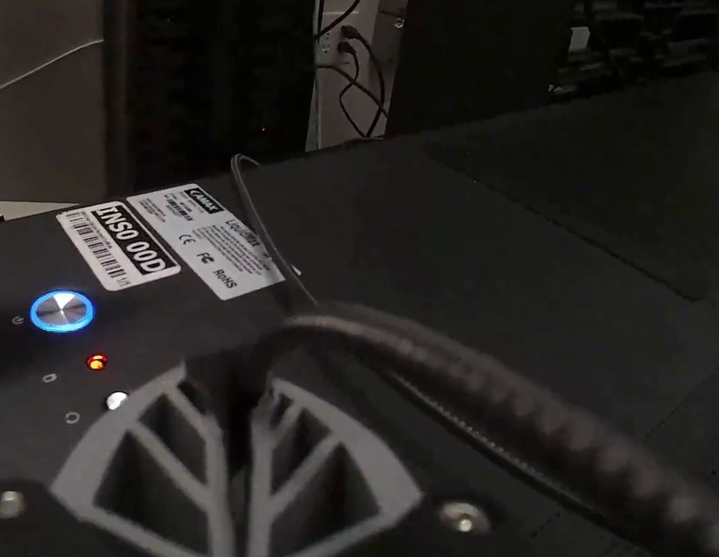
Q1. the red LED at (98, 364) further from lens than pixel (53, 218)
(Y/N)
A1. N

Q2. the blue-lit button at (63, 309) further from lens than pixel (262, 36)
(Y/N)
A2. N

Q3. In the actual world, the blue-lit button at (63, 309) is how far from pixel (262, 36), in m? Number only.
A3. 0.940

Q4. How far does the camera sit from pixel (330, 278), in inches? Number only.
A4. 8.3

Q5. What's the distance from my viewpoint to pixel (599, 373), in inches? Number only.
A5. 7.7

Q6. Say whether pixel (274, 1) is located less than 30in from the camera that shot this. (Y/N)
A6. N

